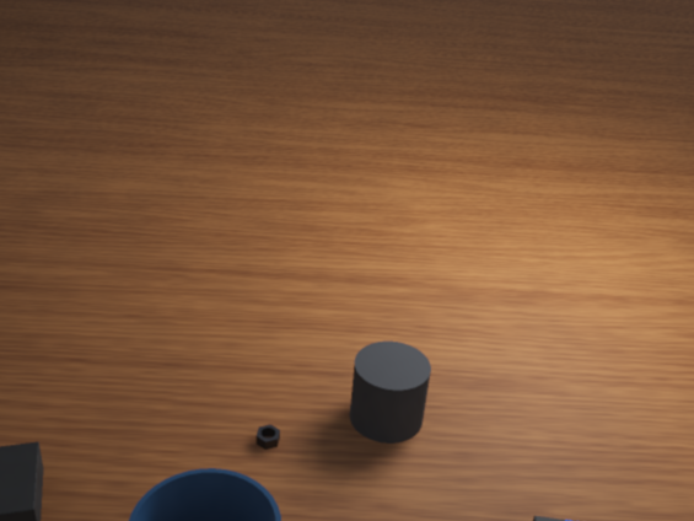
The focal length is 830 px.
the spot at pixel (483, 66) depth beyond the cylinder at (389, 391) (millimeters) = 782
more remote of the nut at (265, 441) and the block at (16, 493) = nut
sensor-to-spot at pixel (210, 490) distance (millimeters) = 469
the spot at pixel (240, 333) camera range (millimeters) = 716
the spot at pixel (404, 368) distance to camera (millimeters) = 610
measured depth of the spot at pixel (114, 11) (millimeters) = 1491
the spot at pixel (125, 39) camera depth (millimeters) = 1362
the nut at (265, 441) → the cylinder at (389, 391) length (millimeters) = 97
